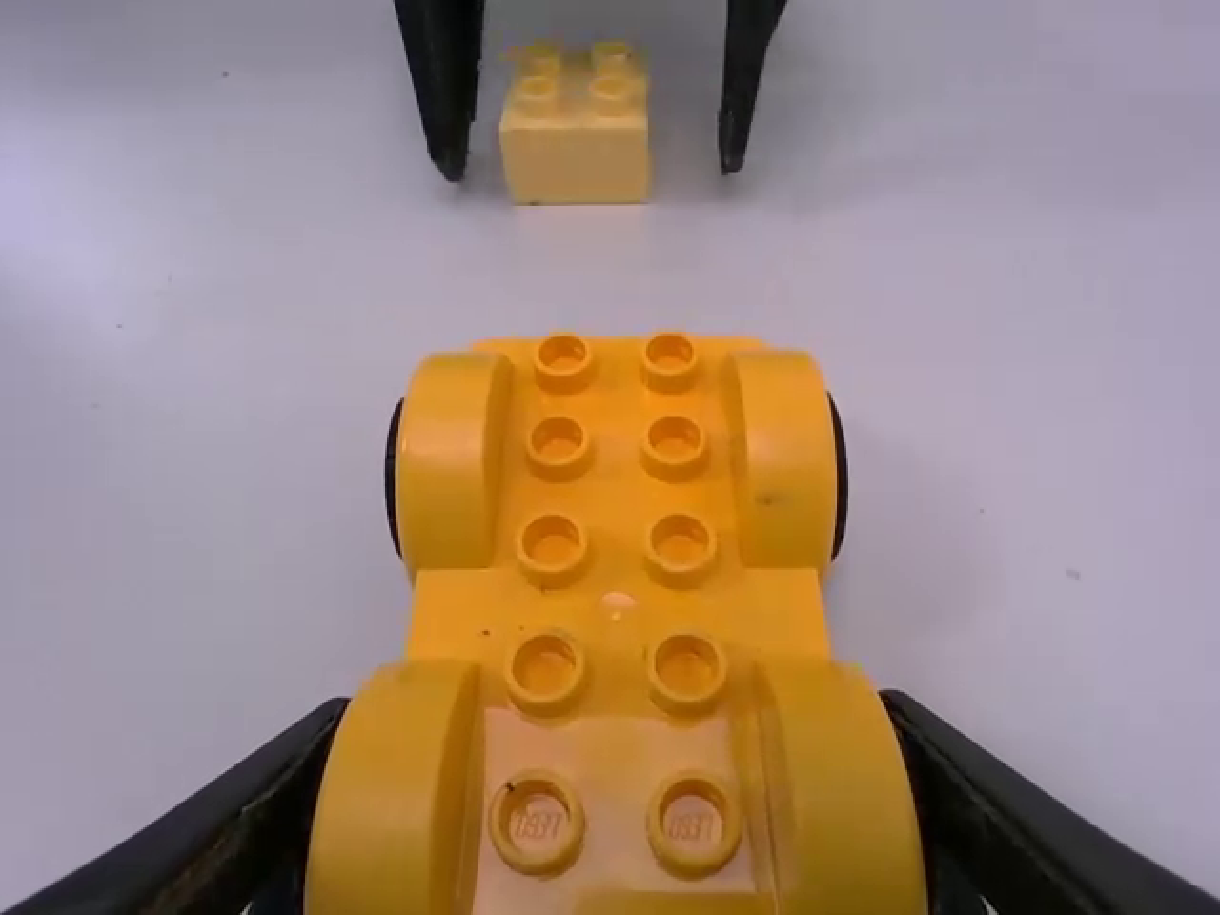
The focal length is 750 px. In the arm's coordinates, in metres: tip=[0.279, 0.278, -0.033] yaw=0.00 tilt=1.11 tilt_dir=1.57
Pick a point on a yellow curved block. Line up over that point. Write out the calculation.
Yellow curved block: at (616, 725)
Where the gripper would land: (617, 740)
Offset right in the image ≈ 0.000 m
Offset up in the image ≈ -0.003 m
Image right, in the arm's axes = (cos(yaw), sin(yaw)) = (cos(0.00), sin(0.00)) = (1.000, 0.000)
Image up, in the arm's axes = (-sin(yaw), cos(yaw)) = (0.000, 1.000)
Move = offset right × image right + offset up × image up = 0.000 × (1.000, 0.000) + (-0.003) × (0.000, 1.000) = (0.000, -0.003) m
New position = tip + move = (0.279, 0.278) + (0.000, -0.003) = (0.279, 0.275) m
Length of the move = √(0.000² + (-0.003)²) = 0.003 m
Already lined up (within 0.02 m)? 0.003 < 0.02, so yes
